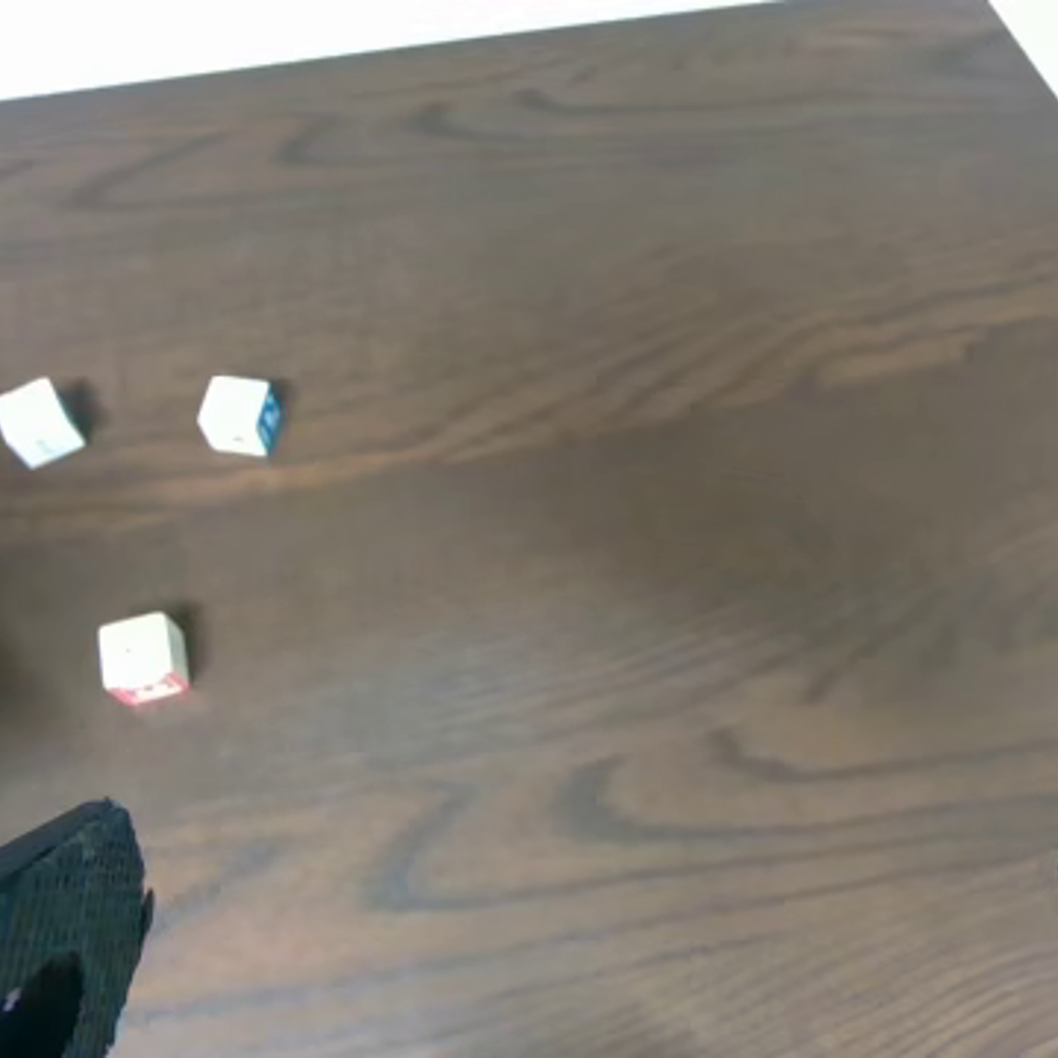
Q1. If this picture were projected onto a screen, which side would the cube at (x=39, y=427) be on for the audience in front: right or left?
A1. left

Q2. In top-left-origin pixel coordinates, is the y of the cube at (x=39, y=427) minus the y of the block at (x=142, y=642) positive or negative?
A2. negative

